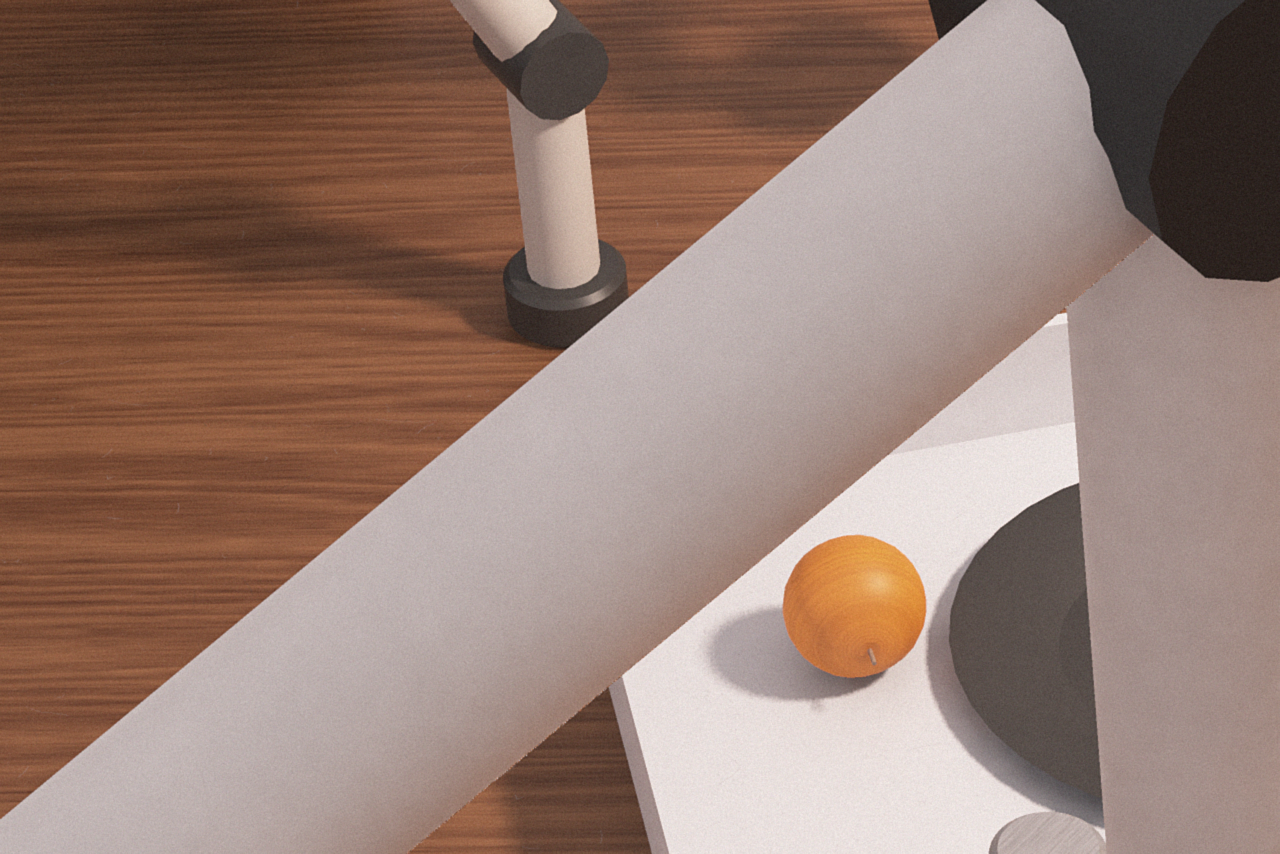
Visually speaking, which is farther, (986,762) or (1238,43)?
(986,762)

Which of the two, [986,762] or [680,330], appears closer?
[680,330]

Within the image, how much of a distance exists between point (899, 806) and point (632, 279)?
471 millimetres

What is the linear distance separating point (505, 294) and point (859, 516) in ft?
0.91

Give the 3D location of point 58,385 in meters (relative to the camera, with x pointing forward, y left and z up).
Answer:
(2.124, 0.343, 0.024)

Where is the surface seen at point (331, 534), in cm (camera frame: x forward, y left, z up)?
(200.3, 17.1, -6.0)

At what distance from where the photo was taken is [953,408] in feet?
6.57

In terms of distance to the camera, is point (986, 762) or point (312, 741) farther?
point (986, 762)

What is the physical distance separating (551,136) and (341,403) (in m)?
0.20

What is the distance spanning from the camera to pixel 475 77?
2.34 meters

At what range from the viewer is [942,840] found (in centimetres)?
178.7

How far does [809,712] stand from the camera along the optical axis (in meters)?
1.86

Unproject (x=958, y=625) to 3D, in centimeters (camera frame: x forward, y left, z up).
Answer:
(188.1, -16.6, -10.4)

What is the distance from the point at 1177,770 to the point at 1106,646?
45 millimetres

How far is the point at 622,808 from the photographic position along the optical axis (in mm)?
1824

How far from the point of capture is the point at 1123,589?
3.401 ft

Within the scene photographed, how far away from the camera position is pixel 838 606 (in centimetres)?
183.3

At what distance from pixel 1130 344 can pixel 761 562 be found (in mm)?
995

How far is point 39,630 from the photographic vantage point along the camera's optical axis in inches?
77.16

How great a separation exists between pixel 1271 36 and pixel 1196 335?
0.357 ft

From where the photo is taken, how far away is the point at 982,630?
1881 mm
